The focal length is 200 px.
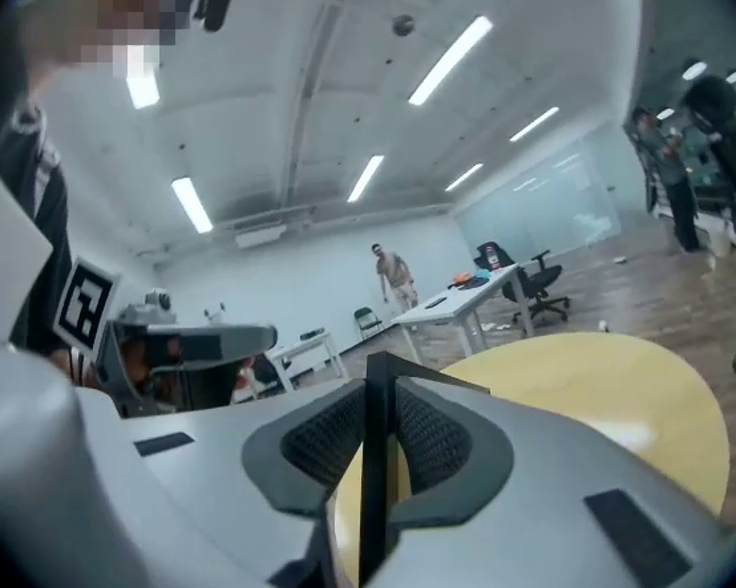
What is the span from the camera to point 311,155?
3161 millimetres

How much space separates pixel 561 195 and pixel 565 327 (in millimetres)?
4382

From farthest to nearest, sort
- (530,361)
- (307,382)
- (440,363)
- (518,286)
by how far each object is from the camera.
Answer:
(307,382), (440,363), (518,286), (530,361)

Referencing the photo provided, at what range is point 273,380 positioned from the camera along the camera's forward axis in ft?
10.670

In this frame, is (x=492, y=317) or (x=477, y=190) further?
(x=477, y=190)

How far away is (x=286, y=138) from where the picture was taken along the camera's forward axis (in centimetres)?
235.5

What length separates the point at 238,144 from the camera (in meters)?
2.054

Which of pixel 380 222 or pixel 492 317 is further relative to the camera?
pixel 380 222

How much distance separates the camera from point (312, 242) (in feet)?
14.992

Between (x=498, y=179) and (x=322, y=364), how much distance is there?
668.7 centimetres

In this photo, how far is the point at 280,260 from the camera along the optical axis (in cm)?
423.1

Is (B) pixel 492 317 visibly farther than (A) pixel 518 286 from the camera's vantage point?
Yes

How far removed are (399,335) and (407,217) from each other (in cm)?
365.1

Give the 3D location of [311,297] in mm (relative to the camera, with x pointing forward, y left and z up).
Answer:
(4356, 1242, -94)

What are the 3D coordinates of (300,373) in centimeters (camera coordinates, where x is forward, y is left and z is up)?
(392.6, 138.1, -163.8)

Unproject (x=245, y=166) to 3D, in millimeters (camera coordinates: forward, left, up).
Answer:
(2502, 1928, 1920)

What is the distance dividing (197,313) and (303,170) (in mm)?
3555

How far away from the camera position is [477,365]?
0.478 m

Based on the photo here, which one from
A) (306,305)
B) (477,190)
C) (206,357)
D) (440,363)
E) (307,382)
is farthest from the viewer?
(477,190)

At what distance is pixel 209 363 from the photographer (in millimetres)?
127

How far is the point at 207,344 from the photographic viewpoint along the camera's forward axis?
0.420 ft

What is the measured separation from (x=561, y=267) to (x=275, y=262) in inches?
191.01

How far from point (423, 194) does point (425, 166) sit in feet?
2.888
